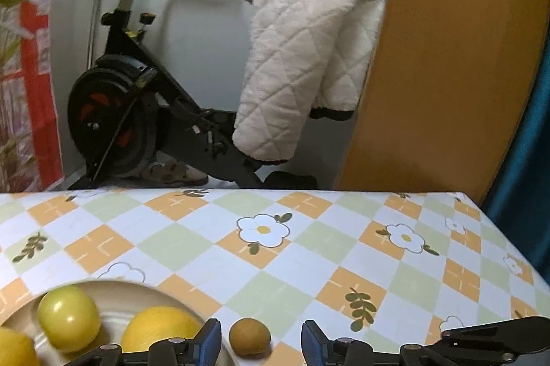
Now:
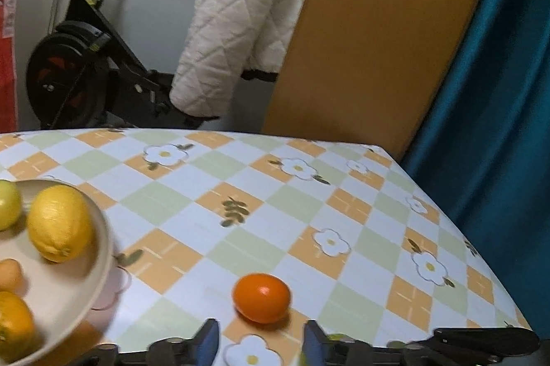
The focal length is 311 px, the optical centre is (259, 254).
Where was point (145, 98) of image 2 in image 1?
[202, 138]
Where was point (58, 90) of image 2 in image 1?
[104, 128]
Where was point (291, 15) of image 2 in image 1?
[357, 46]
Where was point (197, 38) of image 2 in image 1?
[259, 74]
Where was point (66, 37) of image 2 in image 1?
[108, 72]
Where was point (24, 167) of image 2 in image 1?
[86, 248]
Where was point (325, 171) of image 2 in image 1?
[430, 237]
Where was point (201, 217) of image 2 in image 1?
[327, 320]
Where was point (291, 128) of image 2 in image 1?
[372, 176]
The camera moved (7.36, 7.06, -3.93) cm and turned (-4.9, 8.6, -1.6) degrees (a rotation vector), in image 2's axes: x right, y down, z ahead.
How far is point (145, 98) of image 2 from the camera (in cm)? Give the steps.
Same point in image 1: (202, 138)
Lens distortion: too large to triangulate
Depth by eye ≈ 86.4 cm
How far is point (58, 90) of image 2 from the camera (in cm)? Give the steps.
Same point in image 1: (104, 128)
Lens distortion: too large to triangulate
Depth by eye ≈ 88.3 cm
